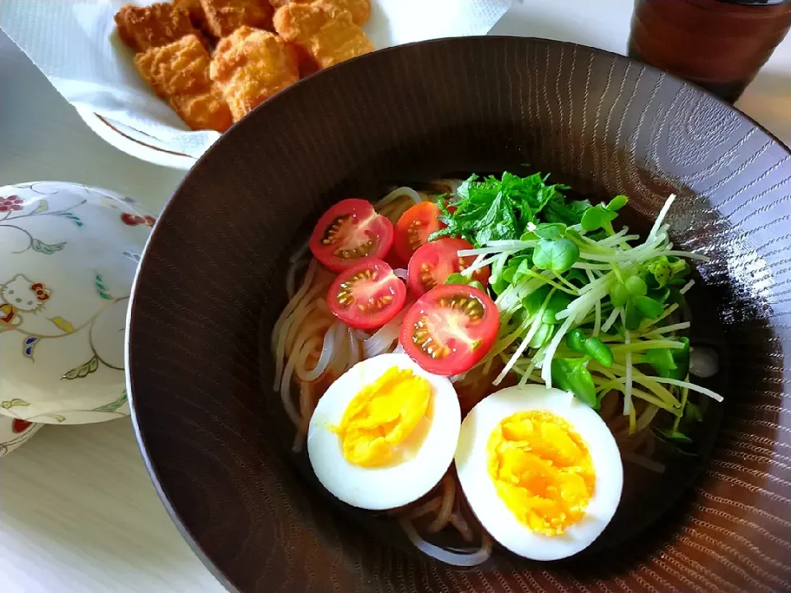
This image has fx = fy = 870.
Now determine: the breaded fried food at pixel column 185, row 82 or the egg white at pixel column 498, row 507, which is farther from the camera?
breaded fried food
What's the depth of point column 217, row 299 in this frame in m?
0.253
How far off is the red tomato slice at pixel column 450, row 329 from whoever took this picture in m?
0.254
